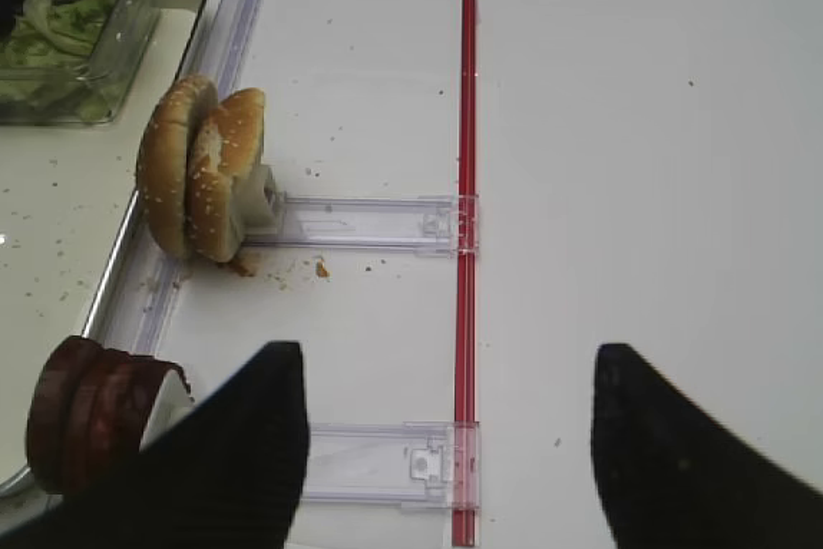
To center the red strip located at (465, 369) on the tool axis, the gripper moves 9 mm right and 135 mm down.
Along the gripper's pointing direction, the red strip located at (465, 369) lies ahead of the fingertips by 201 mm.
